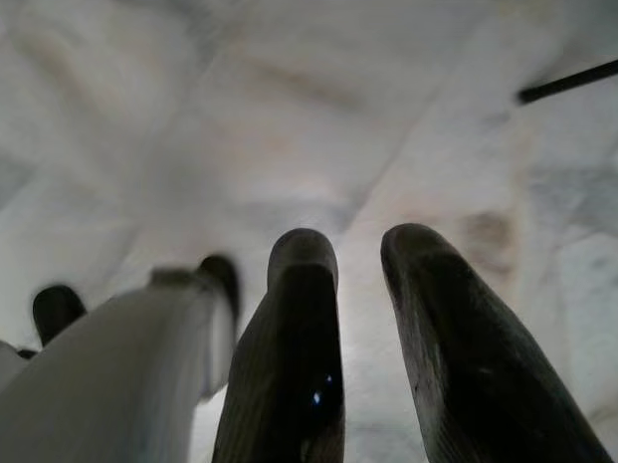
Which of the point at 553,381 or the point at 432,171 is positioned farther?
the point at 432,171

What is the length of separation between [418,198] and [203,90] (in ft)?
1.22

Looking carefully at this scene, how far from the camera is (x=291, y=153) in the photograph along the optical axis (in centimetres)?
61.5

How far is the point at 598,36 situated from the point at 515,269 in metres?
0.51

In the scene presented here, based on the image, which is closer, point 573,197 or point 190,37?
point 190,37

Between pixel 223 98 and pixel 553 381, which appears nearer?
pixel 553 381

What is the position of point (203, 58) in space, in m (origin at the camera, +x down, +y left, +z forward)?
(-0.261, 0.159, 0.599)

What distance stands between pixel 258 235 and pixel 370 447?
1.279 ft

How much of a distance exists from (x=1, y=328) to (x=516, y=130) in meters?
0.87

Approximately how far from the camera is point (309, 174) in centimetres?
62.0

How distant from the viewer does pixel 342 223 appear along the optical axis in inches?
24.77

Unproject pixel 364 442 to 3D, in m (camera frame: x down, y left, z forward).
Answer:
(0.342, -0.091, 0.651)

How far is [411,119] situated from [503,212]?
0.21m

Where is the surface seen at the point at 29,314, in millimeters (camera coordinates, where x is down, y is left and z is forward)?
(126, 427, 610)

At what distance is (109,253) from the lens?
0.61 m

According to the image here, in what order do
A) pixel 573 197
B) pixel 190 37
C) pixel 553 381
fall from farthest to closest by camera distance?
pixel 573 197 → pixel 190 37 → pixel 553 381

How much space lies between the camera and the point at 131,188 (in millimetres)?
604

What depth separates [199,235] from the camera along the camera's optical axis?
2.019 ft

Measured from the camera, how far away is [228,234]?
0.62 metres

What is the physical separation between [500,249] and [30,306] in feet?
2.45

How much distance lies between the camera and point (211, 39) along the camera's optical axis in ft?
1.96

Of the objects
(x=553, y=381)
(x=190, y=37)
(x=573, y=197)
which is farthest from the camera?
(x=573, y=197)

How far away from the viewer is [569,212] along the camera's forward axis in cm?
67.0
